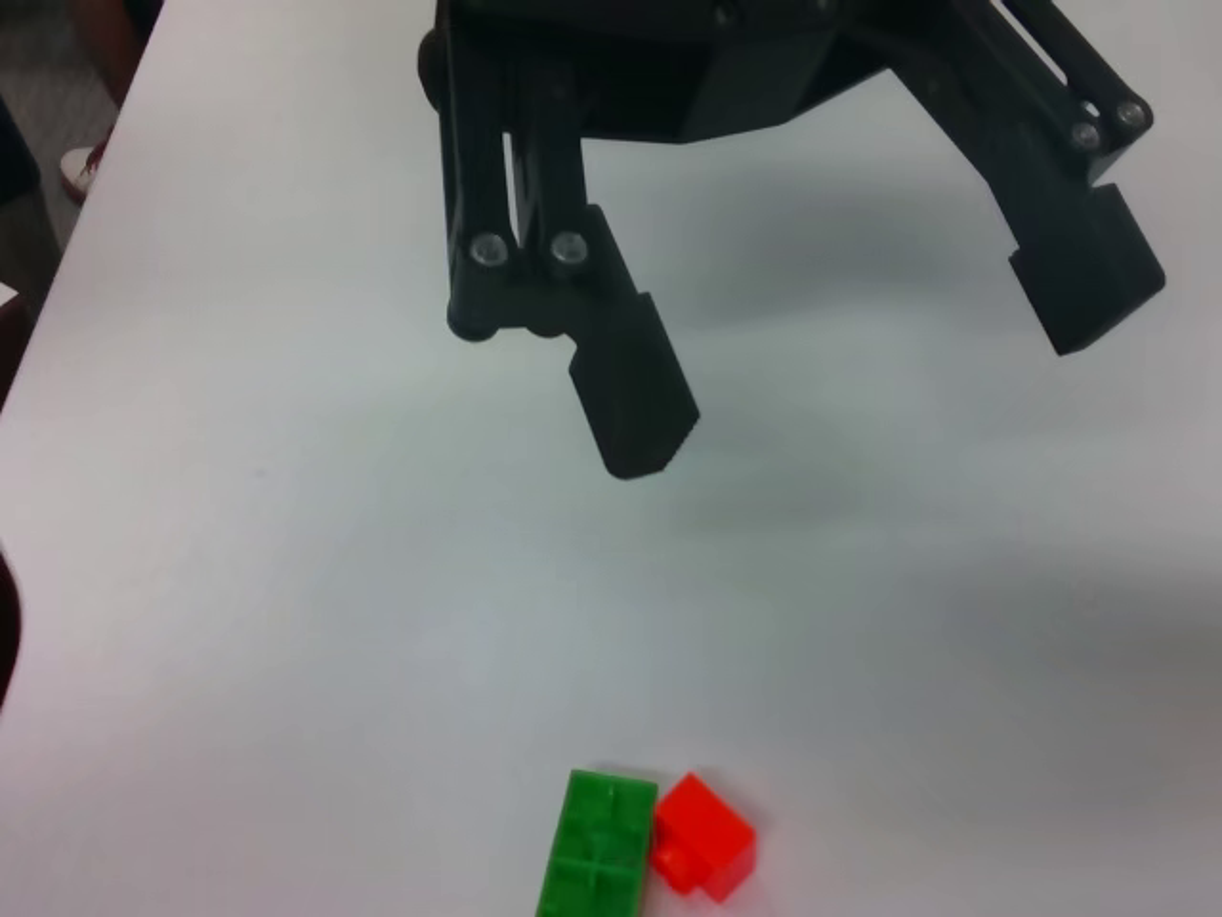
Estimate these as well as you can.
Question: need width of the red block at pixel <701, 837>
Report lengths in mm. Number only.
Answer: 20

Question: Not the pixel distance, the real one: how far is the red block at pixel <701, 837> from the green block at pixel <596, 849> in mm? Number only.
Answer: 18

Question: Could you estimate how far the red block at pixel <701, 837> is from the camera in mm? Number only.
Answer: 199

